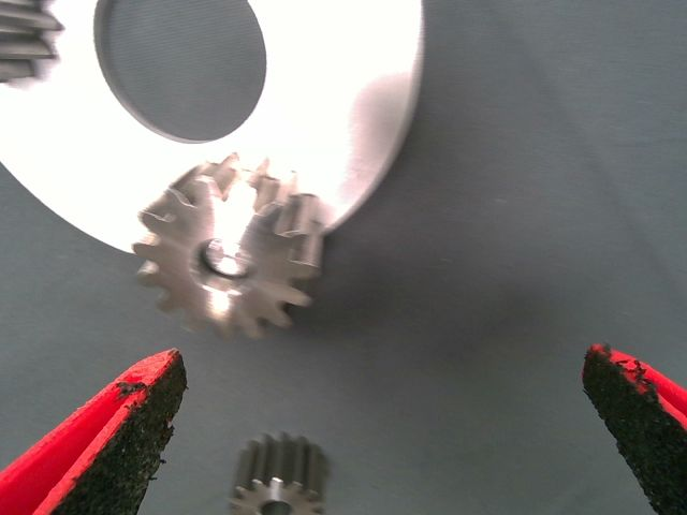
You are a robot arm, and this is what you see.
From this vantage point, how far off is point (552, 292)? 163 mm.
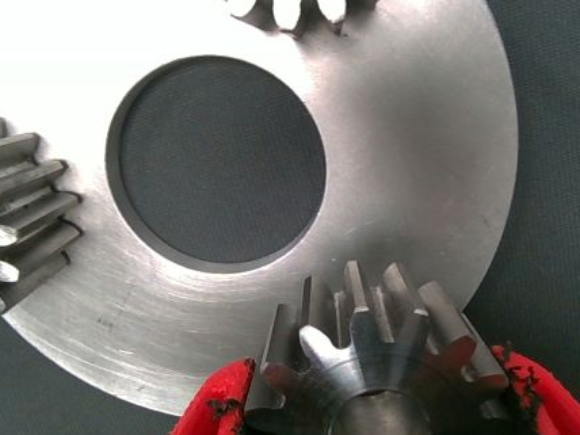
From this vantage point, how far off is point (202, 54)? 118 mm.
